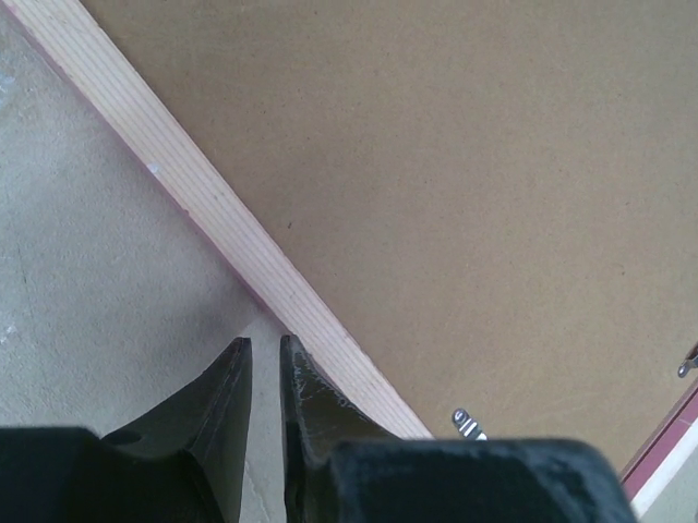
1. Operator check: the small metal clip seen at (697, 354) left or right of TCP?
right
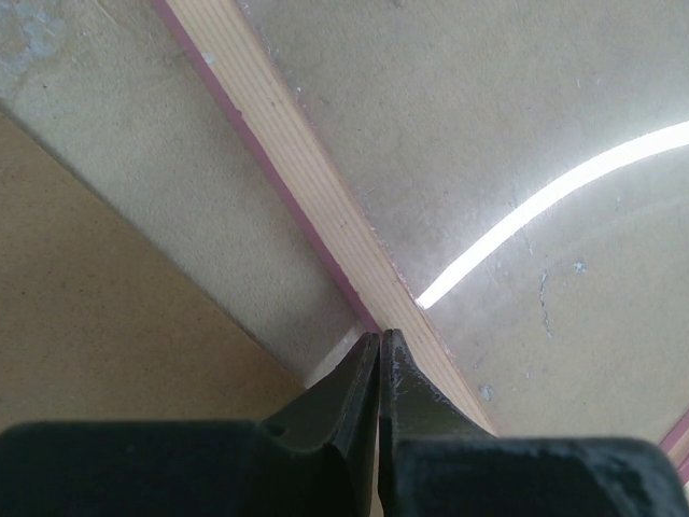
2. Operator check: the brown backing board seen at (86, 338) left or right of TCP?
left
